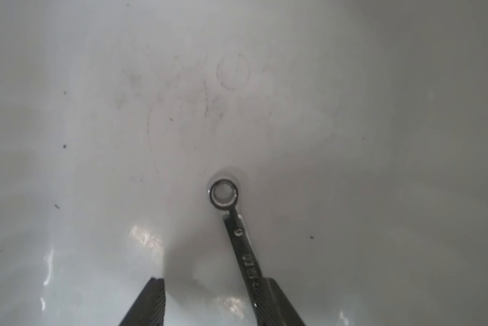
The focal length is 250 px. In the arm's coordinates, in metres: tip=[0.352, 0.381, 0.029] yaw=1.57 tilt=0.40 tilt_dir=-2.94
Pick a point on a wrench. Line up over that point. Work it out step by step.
Wrench: pixel (240, 239)
Where the gripper would land: (216, 271)
Gap right in the picture ≈ 0.009 m
Gap up in the picture ≈ 0.014 m
Picture right, in the arm's axes = (cos(yaw), sin(yaw)) = (cos(1.57), sin(1.57)) = (0.001, 1.000)
Picture up, in the arm's axes = (-sin(yaw), cos(yaw)) = (-1.000, 0.001)
Move = gap right × picture right + gap up × picture up = 0.009 × (0.001, 1.000) + 0.014 × (-1.000, 0.001) = (-0.014, 0.009) m
Target = tip + move = (0.352, 0.381) + (-0.014, 0.009) = (0.338, 0.390) m
Distance to move = √((-0.014)² + 0.009²) = 0.017 m
Lined up to begin with (within 0.02 m)? 0.017 < 0.02, so yes
